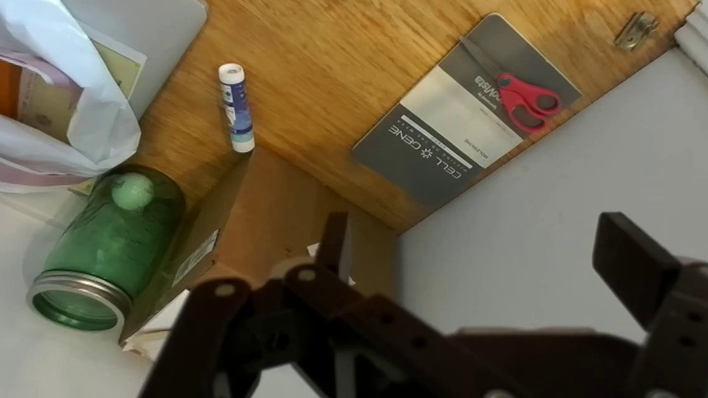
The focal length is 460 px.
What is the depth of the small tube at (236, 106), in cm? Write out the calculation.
Physical size ≈ 9.4 cm
Edges: (229, 63), (244, 153)
Size in the image = √((244 - 229)² + (153 - 63)²) = 91 px
Distance from the camera = focal length · physical size / size in the image = 460 · 9.4 / 91 = 47.5 cm
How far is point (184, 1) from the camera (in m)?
0.386
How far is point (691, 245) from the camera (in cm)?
32.6
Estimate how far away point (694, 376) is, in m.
0.074
